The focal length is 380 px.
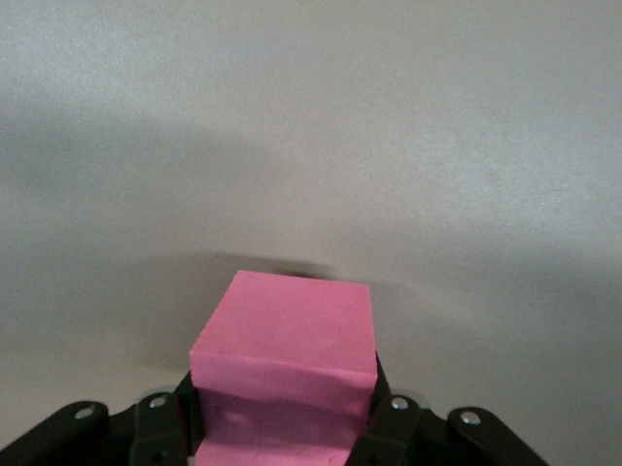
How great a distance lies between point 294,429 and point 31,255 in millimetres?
170

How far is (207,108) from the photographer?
185 millimetres

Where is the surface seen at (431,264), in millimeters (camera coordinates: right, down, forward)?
(64, 15, 203)

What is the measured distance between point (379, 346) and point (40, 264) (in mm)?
190

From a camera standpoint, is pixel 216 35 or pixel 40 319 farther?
pixel 40 319

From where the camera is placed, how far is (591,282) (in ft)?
0.676

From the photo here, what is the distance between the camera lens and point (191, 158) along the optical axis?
19.0cm

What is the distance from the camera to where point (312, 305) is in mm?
151

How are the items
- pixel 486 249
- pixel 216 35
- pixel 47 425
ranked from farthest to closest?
pixel 486 249 > pixel 216 35 > pixel 47 425

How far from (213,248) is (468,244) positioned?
136 mm

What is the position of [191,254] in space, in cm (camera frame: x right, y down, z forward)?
(-6.5, 0.9, 20.0)

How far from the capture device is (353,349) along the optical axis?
0.127 meters

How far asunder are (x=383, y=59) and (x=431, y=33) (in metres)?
0.026

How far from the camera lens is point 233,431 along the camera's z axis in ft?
0.424

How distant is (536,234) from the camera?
0.657 ft

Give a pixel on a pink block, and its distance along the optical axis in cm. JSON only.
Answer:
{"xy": [285, 375], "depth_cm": 11.9}

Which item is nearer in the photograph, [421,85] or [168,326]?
[421,85]

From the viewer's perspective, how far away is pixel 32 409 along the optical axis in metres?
0.216
